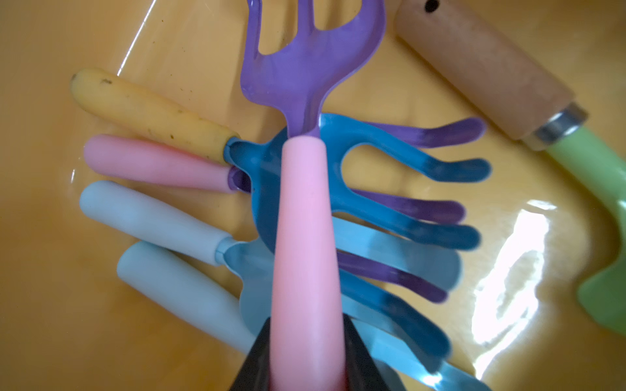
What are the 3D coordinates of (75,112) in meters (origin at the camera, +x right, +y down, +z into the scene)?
(-0.144, -0.051, 0.136)

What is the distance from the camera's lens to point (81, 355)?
107 millimetres

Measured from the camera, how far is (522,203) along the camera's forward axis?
9.8cm

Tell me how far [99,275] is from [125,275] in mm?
27

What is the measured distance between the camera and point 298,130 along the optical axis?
0.093m

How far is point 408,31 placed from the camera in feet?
0.344

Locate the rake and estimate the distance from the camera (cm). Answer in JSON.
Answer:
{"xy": [307, 67], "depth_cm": 10.2}

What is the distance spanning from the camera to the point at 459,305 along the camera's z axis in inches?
4.03

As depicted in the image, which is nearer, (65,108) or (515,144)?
(515,144)

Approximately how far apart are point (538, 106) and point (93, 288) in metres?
0.241

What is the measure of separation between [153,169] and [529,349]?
202 mm

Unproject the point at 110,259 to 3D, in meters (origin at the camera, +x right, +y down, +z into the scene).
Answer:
(-0.124, 0.035, 0.138)

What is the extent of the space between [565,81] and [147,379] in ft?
0.788

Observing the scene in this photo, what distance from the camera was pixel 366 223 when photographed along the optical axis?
10.7 cm

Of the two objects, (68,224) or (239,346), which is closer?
(239,346)

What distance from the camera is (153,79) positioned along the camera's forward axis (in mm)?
142

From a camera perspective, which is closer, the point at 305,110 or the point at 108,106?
the point at 305,110

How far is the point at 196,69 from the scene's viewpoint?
136 millimetres
